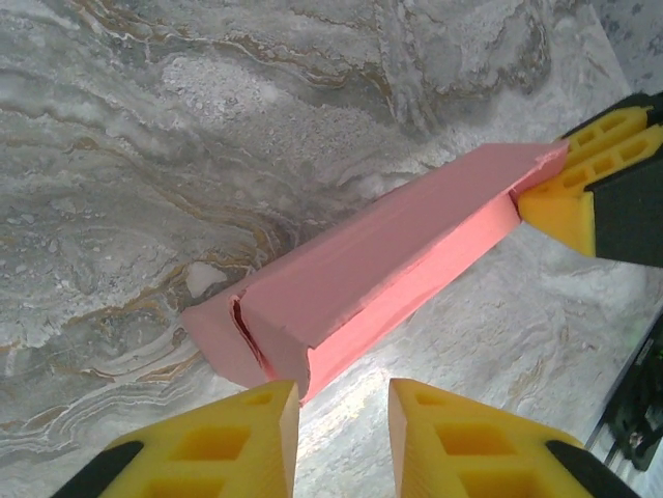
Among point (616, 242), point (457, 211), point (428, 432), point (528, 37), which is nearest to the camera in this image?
point (428, 432)

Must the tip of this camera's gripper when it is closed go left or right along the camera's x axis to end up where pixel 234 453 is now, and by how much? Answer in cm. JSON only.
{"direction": "left", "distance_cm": 1.9}

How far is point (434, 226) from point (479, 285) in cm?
20.8

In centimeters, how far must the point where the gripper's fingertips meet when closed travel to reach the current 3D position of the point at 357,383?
17.7

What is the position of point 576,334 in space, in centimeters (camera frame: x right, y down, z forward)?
(22.7, 8.0, 38.1)

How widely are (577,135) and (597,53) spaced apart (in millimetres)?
402

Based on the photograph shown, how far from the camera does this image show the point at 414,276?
15.7 cm

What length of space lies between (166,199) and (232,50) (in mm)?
108

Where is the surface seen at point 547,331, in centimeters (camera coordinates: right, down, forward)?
(18.9, 7.3, 36.1)

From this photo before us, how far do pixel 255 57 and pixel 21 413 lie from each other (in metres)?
0.23

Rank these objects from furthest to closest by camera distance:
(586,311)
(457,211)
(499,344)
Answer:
(586,311) > (499,344) > (457,211)

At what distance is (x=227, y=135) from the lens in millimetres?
246

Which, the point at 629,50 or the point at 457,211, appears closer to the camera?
the point at 457,211

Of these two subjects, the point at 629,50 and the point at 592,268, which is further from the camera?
the point at 629,50

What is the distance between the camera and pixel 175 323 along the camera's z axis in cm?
21.6

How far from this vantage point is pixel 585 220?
17.2 centimetres

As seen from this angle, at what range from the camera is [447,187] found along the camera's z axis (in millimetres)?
171

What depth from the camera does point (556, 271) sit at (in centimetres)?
38.2

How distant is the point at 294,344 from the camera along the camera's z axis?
10.9cm

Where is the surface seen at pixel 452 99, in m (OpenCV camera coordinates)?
(0.100, -0.130, 0.350)

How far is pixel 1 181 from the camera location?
0.620 ft

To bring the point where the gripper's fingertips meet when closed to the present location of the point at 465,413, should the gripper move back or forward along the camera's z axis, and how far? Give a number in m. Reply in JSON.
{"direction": "back", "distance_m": 0.021}

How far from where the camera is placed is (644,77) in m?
0.54

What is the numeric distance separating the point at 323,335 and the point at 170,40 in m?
0.22

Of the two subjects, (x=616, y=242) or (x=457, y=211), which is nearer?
(x=457, y=211)

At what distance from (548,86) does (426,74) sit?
0.17 m

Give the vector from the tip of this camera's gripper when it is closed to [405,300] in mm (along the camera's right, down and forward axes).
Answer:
(25, -16, 63)
